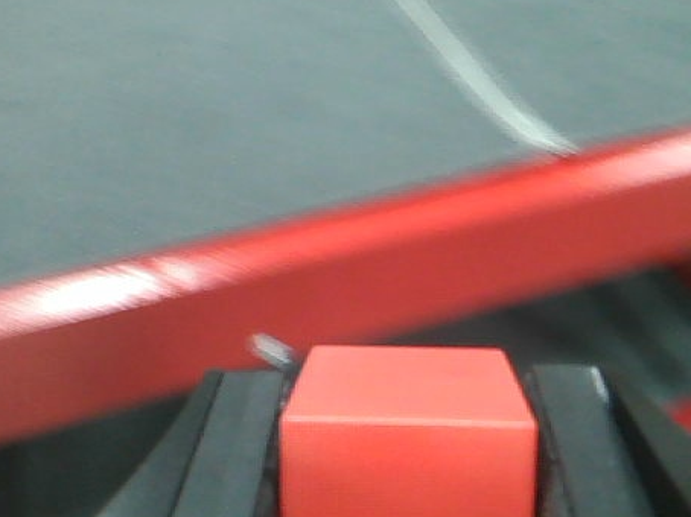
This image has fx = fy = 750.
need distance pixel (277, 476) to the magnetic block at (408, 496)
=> 16 mm.
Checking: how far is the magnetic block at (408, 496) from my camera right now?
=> 94 mm.
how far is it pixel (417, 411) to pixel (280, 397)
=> 19 mm.
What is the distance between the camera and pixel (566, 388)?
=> 97 mm.
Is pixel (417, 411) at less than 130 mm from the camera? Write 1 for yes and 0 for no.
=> 1
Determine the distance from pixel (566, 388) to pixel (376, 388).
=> 25 mm.
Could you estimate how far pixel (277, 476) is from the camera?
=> 94 mm.
